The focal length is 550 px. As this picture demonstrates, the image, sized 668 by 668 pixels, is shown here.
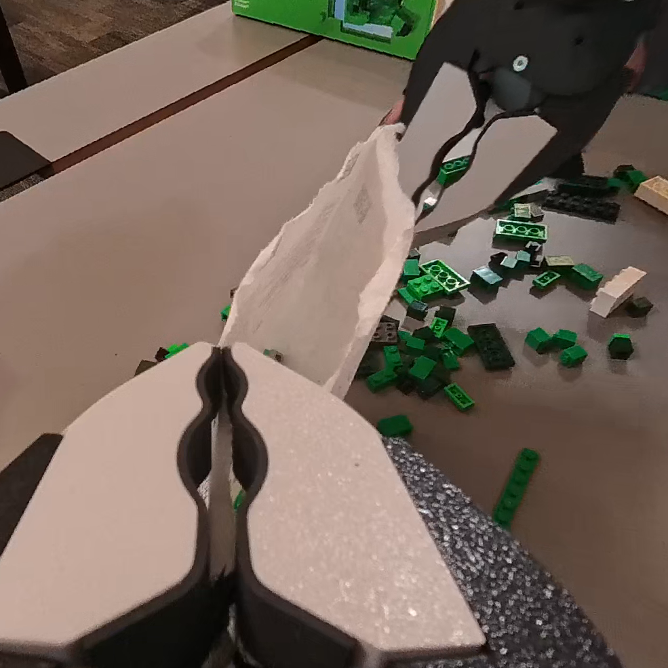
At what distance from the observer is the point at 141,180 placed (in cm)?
46.0

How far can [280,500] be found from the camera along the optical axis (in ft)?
0.265

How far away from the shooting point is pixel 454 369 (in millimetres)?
337

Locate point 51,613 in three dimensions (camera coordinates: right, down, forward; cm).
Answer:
(-3.4, 3.4, 5.8)

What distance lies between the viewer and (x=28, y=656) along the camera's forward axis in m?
0.053

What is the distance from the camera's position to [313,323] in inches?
5.93

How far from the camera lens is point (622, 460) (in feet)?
1.006

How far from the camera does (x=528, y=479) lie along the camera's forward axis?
0.289 m

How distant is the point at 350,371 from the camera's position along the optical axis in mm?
147

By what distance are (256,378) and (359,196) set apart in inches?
2.80

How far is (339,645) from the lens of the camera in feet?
0.205

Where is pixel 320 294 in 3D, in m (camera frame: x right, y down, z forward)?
(-0.005, -0.010, 0.152)

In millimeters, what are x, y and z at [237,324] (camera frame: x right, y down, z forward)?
(-26, -2, 140)
